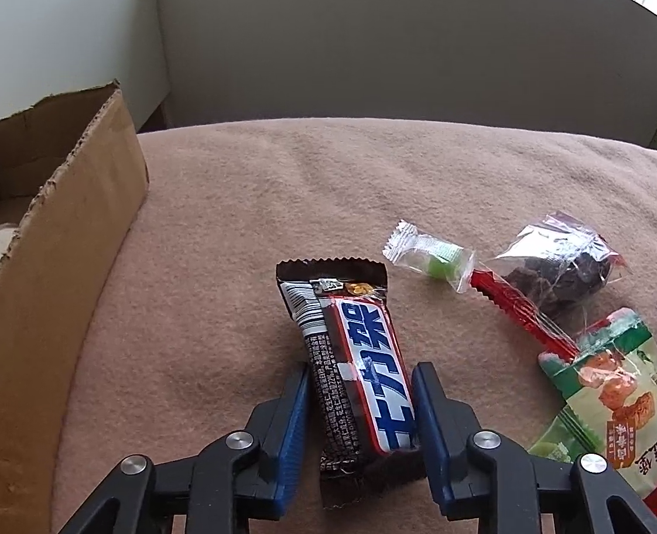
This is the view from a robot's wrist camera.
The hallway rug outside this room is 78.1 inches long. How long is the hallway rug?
78.1 inches
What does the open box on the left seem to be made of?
Cardboard
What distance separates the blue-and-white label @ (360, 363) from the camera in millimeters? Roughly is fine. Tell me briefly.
106 mm or so.
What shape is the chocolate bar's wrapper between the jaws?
Roughly rectangular
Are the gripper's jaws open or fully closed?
Partly open
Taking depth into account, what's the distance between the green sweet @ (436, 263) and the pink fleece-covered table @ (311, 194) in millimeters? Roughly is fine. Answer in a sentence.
My estimate is 74 mm.
